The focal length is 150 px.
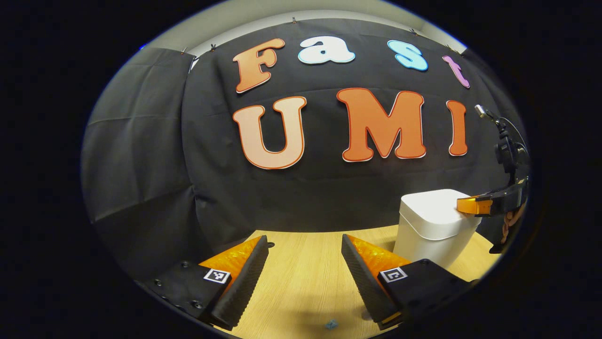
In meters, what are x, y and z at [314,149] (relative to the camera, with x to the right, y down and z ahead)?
(0.054, -0.105, 0.593)

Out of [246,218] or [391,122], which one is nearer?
[391,122]

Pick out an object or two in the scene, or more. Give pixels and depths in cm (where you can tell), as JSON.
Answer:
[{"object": "bench", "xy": [306, 273], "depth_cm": 41.8}, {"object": "white bin", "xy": [430, 226]}]

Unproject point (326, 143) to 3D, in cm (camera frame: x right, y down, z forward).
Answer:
(10.0, -12.7, 57.7)

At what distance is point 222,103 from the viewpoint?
2.024 feet

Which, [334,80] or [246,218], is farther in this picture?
[246,218]

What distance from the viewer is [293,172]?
2.087 feet

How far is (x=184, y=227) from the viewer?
524 mm

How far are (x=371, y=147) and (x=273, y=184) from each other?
458 mm

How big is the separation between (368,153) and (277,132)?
382 mm

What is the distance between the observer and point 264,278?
0.392m

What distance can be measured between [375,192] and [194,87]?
1.071 metres

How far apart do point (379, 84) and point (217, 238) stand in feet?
3.775

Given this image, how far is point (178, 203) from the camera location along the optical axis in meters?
0.531

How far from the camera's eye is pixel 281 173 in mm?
648

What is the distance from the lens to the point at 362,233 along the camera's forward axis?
62.2 cm

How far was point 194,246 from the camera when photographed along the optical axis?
54.5 centimetres
